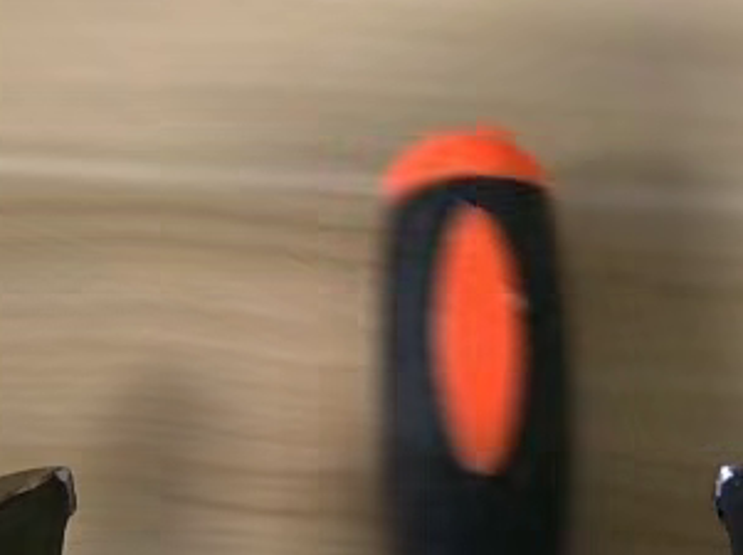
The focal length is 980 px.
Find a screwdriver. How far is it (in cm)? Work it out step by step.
Pixel: (475, 319)
Edges: (391, 534), (561, 534)
Size in the image = 561 - 391 = 170 px
Physical size: about 2.0 cm
Distance = focal length * physical size / size in the image = 980 * 2.0 / 170 = 11.5 cm
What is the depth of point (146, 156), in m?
0.15
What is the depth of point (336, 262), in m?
0.14
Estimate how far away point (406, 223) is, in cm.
12.5
